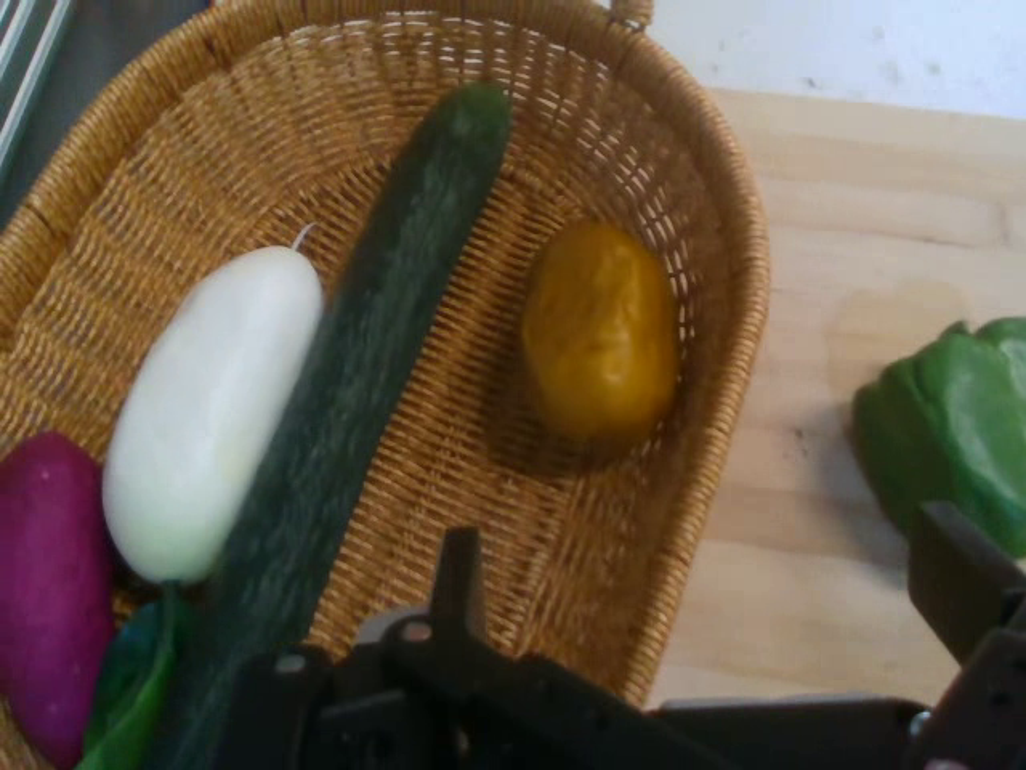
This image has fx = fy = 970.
the white vegetable near (201, 413) long side: 12.8 centimetres
deeper object, the wicker basket near (258, 124) vs the long dark cucumber near (268, 578): the wicker basket
shallower of the wooden cutting board near (895, 207) and the white vegetable near (201, 413): the white vegetable
the white vegetable near (201, 413) grasp width: 5.0 centimetres
